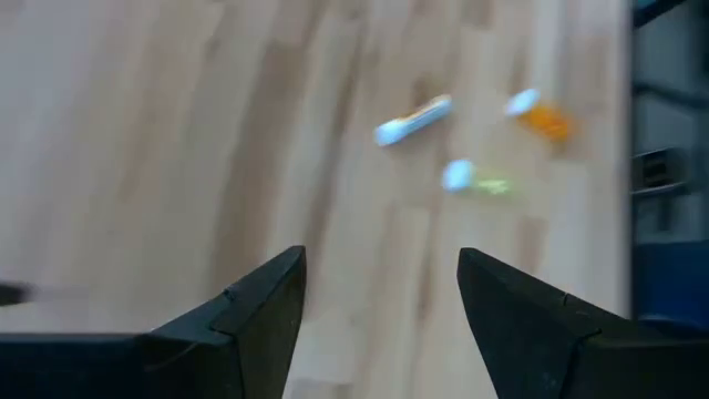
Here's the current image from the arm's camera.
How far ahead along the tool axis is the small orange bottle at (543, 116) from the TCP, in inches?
11.2
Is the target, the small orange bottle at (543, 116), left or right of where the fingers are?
right
